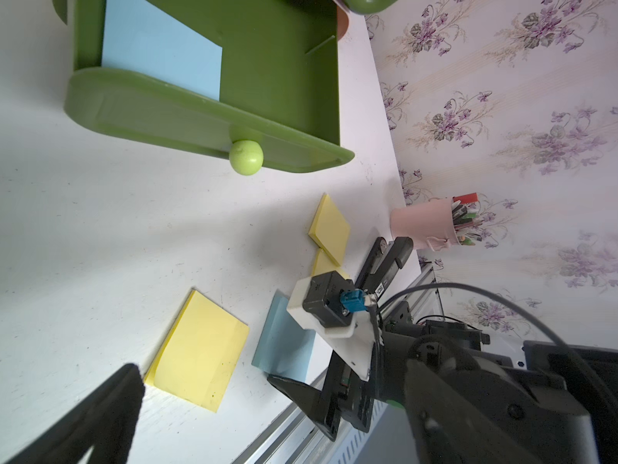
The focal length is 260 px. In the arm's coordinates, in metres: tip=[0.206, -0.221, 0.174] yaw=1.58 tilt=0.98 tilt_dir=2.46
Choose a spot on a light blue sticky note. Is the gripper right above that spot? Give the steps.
Light blue sticky note: at (150, 44)
Where the gripper would land: (140, 331)
Offset right in the picture ≈ -0.036 m (measured in the arm's xy plane; from this camera angle, the point appears right of the landing spot)
Offset up in the picture ≈ 0.170 m
Picture right, in the arm's axes = (cos(yaw), sin(yaw)) = (cos(1.58), sin(1.58)) = (-0.009, 1.000)
Picture up, in the arm's axes = (-sin(yaw), cos(yaw)) = (-1.000, -0.009)
Move = offset right × picture right + offset up × picture up = -0.036 × (-0.009, 1.000) + 0.170 × (-1.000, -0.009) = (-0.170, -0.038) m
Goal = tip + move = (0.206, -0.221) + (-0.170, -0.038) = (0.036, -0.259) m
Length of the move = √((-0.170)² + (-0.038)²) = 0.174 m
Lined up (within 0.02 m)? 0.174 ≥ 0.02, so no
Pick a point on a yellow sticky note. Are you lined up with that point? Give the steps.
Yellow sticky note: at (194, 363)
Where the gripper would land: (140, 331)
Offset right in the picture ≈ 0.047 m
Offset up in the picture ≈ -0.029 m
Picture right, in the arm's axes = (cos(yaw), sin(yaw)) = (cos(1.58), sin(1.58)) = (-0.009, 1.000)
Picture up, in the arm's axes = (-sin(yaw), cos(yaw)) = (-1.000, -0.009)
Move = offset right × picture right + offset up × picture up = 0.047 × (-0.009, 1.000) + (-0.029) × (-1.000, -0.009) = (0.029, 0.047) m
Goal = tip + move = (0.206, -0.221) + (0.029, 0.047) = (0.235, -0.174) m
Length of the move = √(0.029² + 0.047²) = 0.055 m
Lined up (within 0.02 m)? 0.055 ≥ 0.02, so no
